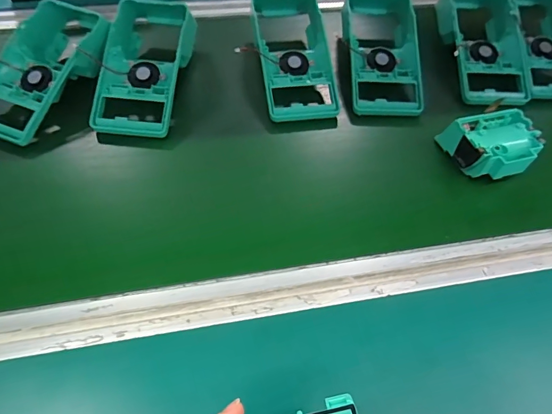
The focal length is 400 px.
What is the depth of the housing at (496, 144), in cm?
39.5
